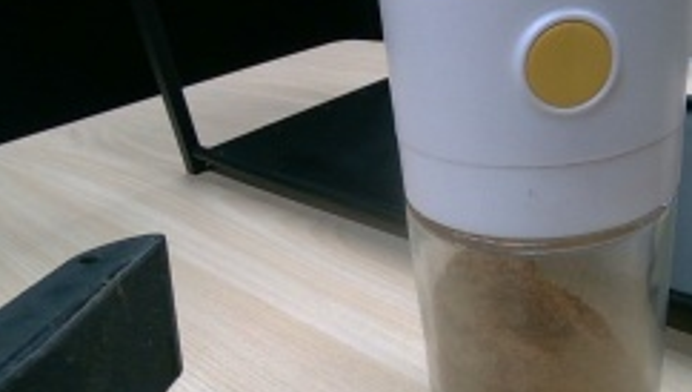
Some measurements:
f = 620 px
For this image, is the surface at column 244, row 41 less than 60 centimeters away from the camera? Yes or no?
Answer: No
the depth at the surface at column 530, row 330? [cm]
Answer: 13.5 centimeters
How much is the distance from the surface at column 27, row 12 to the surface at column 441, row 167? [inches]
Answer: 54.8 inches
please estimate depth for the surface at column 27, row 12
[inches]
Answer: 51.5 inches
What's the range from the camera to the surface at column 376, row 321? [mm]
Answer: 258 millimeters
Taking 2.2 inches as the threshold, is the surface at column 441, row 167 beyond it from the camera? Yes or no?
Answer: Yes
